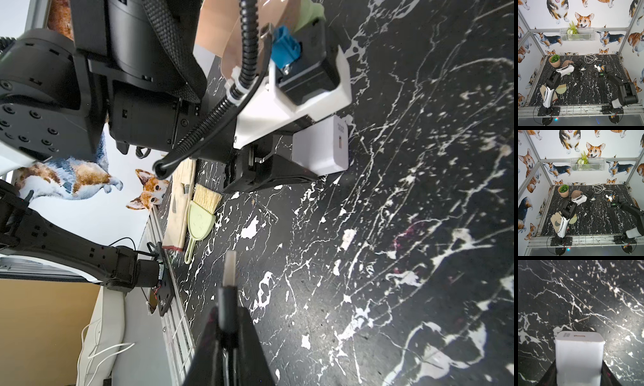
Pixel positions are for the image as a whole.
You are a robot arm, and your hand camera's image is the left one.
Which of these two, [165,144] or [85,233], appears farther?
[85,233]

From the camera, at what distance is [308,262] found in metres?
0.24

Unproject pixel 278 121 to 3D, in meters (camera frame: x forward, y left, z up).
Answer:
(0.168, -0.015, 0.050)

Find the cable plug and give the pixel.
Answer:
(229, 271)

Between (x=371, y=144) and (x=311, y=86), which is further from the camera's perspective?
(x=371, y=144)

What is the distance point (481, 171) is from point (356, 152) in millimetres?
90

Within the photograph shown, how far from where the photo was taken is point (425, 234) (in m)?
0.18

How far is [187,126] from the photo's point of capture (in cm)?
17.1

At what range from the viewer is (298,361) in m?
0.22

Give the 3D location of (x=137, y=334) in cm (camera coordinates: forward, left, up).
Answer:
(57.7, 34.3, -37.9)

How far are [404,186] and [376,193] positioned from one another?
0.02m

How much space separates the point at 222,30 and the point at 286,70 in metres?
0.35

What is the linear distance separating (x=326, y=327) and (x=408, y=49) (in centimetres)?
25.2

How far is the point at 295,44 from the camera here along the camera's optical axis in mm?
143

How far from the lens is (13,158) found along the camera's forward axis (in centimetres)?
14.6

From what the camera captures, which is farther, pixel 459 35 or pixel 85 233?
pixel 85 233

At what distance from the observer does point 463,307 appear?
0.15 m

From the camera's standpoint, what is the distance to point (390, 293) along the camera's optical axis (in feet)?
0.59
